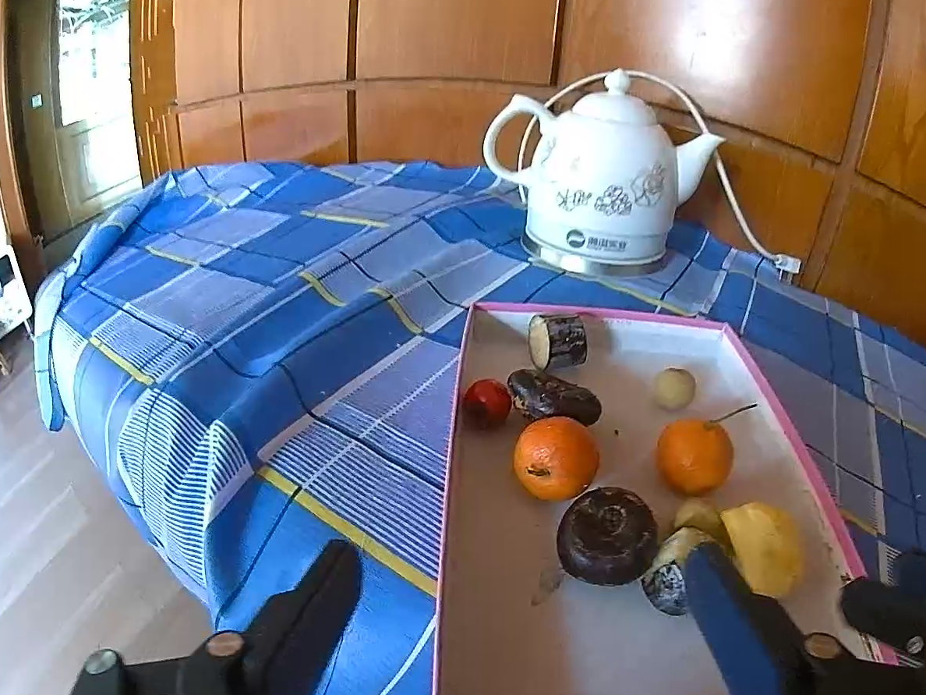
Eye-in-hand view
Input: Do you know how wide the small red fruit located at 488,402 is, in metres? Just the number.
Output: 0.025
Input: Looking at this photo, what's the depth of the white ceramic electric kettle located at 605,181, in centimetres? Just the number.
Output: 38.3
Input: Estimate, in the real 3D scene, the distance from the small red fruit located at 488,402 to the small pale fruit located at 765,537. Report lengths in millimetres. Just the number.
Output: 154
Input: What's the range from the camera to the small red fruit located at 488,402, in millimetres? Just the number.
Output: 252
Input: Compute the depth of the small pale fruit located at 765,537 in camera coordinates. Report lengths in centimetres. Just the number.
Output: 18.9
